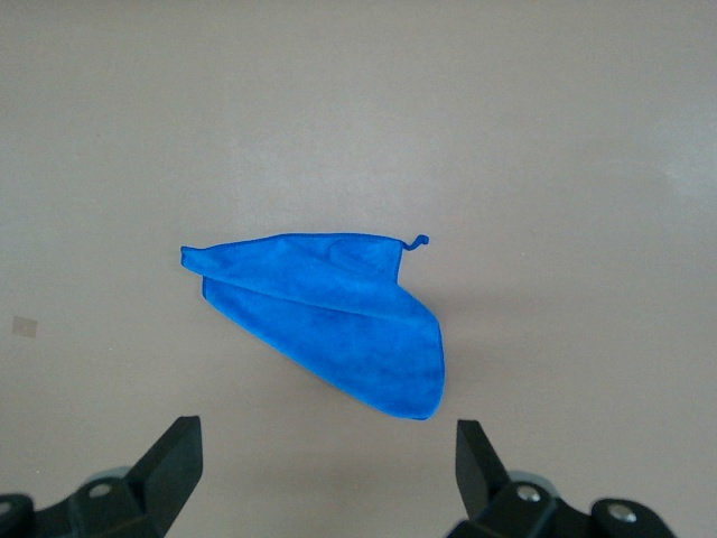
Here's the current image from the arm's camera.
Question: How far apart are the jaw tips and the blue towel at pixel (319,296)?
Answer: 380 millimetres

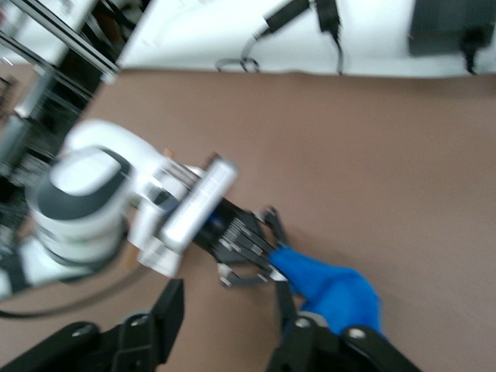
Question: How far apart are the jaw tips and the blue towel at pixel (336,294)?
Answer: 171 millimetres

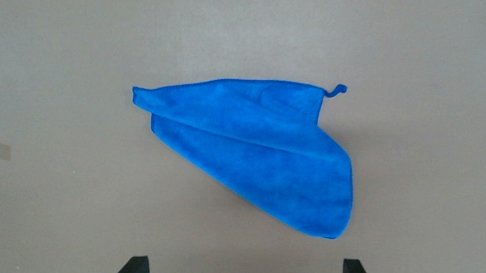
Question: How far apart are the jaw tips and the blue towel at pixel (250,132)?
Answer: 328 millimetres

